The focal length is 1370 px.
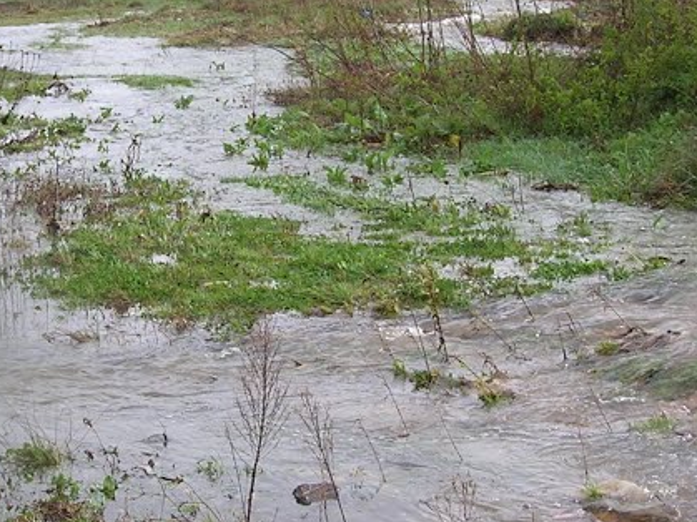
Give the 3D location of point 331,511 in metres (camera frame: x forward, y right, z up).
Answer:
(6.07, -0.08, -1.10)

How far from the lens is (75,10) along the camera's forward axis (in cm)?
4226

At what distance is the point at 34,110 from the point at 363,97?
4.58 meters

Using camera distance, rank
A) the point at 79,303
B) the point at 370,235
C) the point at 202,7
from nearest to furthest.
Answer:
the point at 79,303 < the point at 370,235 < the point at 202,7

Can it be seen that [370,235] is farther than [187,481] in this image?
Yes

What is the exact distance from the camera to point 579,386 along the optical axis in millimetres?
7724

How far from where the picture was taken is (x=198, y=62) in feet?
82.8

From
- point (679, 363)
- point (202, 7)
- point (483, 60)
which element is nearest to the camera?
point (679, 363)

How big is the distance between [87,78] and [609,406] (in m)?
16.8

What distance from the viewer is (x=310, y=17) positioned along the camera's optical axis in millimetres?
21630

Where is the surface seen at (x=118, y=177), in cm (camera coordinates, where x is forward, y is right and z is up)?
(1369, -232, 85)

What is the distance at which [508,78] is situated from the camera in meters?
15.9

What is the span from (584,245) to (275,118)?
23.7 feet

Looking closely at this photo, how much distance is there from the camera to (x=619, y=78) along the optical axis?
604 inches

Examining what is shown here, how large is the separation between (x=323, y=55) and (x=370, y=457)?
1421cm

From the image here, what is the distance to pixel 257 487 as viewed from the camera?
20.9ft

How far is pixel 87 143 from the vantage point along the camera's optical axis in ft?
51.6

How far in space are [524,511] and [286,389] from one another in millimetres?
1969

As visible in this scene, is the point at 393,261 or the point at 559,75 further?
the point at 559,75

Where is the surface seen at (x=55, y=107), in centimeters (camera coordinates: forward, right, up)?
(1894, -412, 217)

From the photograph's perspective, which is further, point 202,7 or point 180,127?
point 202,7

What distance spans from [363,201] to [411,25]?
14175mm

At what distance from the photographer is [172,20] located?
35810 millimetres
